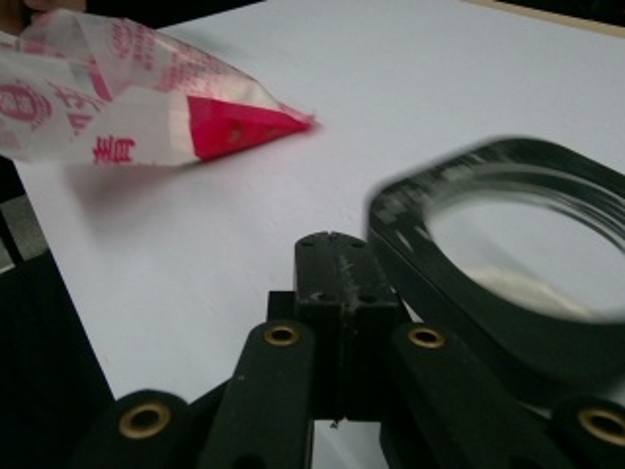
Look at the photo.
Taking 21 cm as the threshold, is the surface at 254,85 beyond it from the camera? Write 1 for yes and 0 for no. 1
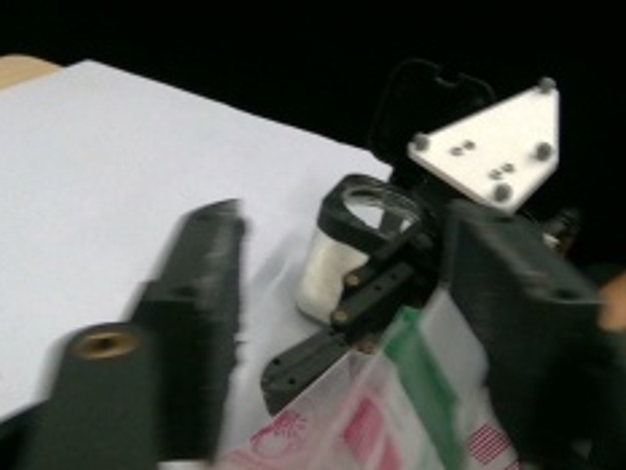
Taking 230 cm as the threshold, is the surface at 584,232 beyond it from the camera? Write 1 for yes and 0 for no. 0
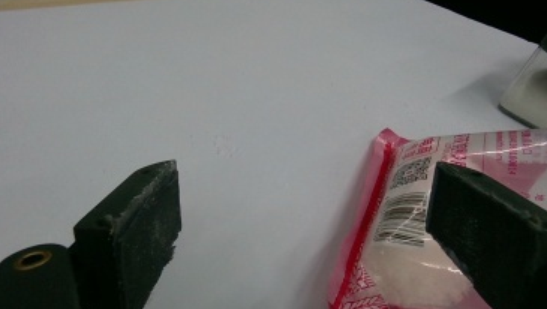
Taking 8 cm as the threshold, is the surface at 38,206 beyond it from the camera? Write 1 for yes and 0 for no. 1
